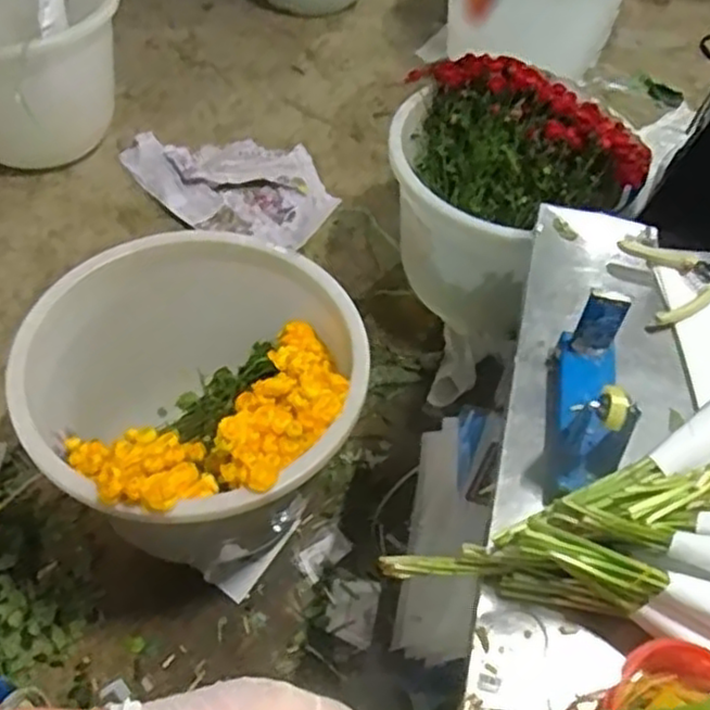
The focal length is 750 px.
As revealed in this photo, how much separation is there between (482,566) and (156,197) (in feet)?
5.817

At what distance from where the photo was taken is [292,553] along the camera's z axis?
4.972 feet

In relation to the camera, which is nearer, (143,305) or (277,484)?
(277,484)

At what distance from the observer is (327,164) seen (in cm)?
232.0

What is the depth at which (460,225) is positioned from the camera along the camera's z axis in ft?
5.236

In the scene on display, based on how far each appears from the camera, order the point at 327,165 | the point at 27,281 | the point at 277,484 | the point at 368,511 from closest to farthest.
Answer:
1. the point at 277,484
2. the point at 368,511
3. the point at 27,281
4. the point at 327,165

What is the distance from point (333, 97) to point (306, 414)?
5.536 feet

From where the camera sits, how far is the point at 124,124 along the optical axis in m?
2.379

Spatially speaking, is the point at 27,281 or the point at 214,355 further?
the point at 27,281

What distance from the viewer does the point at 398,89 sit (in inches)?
100.57

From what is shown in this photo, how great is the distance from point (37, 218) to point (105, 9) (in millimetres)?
604

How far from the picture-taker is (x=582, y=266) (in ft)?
3.225

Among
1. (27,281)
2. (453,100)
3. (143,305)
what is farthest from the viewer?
(27,281)

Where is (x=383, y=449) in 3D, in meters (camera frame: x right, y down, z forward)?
(0.064, 0.212, 1.675)

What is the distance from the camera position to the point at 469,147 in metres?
1.789

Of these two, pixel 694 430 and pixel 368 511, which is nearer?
pixel 694 430

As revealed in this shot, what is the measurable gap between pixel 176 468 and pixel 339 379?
29.6 cm

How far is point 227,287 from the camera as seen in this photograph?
1467mm

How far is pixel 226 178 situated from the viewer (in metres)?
2.195

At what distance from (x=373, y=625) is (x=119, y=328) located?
755 millimetres

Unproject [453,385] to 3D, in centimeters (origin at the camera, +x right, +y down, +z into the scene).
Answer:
(21.8, 6.9, 166.5)

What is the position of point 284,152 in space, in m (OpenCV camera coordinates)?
(-0.217, -0.627, 2.325)

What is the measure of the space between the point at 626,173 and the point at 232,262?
806 mm
